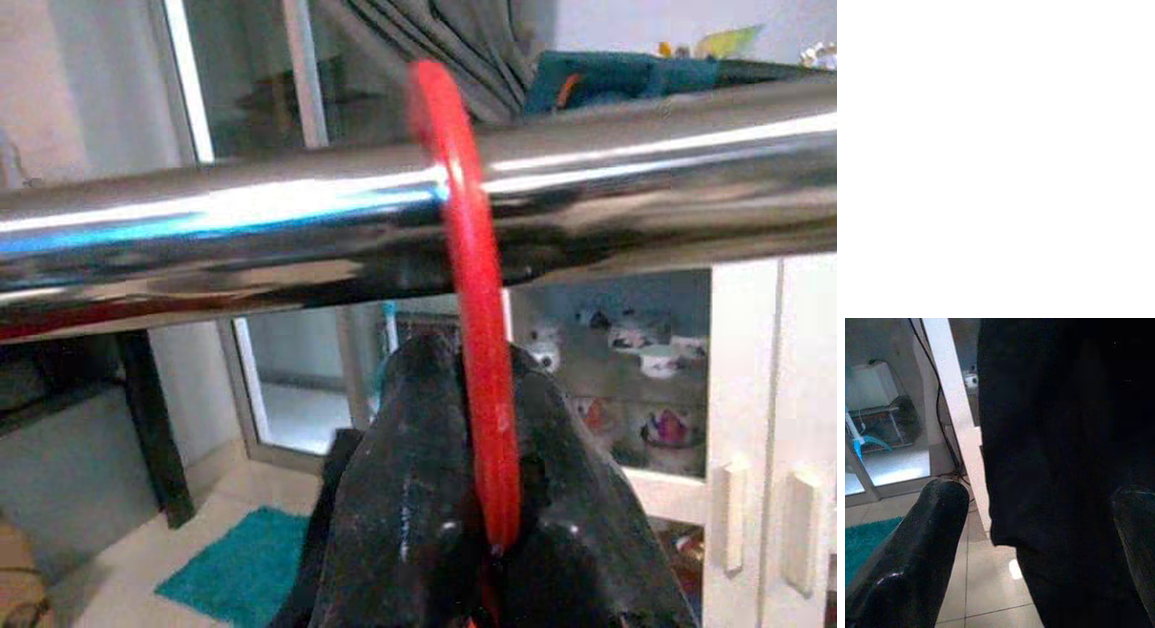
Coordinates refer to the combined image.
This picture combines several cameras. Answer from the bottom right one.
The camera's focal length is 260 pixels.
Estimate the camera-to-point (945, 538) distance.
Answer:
7.7 cm.
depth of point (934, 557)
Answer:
6.9 cm.
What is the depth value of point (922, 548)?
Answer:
6.5 cm.
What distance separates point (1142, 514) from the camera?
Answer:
7.8 cm.
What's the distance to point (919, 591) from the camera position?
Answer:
6.2 cm.
